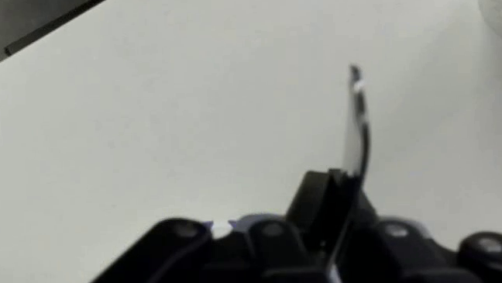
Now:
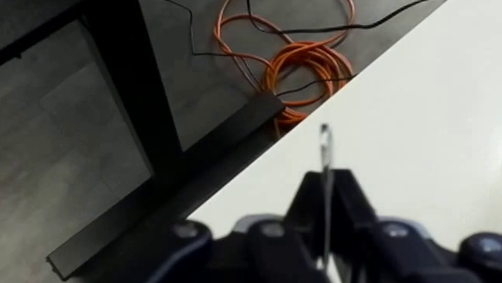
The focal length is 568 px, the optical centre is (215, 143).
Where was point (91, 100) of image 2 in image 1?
out of view
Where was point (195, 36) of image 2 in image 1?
out of view
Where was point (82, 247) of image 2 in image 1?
hidden
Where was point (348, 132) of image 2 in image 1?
out of view
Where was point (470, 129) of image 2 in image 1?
out of view
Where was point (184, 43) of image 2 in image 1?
out of view
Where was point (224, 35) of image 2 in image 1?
out of view
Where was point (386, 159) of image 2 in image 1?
out of view
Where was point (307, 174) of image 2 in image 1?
on the gripper
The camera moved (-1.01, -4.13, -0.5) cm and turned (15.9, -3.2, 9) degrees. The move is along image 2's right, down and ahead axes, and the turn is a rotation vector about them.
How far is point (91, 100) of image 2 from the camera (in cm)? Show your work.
Same point in image 1: out of view, so can't triangulate
Depth by eye: about 136.8 cm
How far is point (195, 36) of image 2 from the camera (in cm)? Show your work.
Same point in image 1: out of view, so can't triangulate
Depth by eye: about 143.2 cm
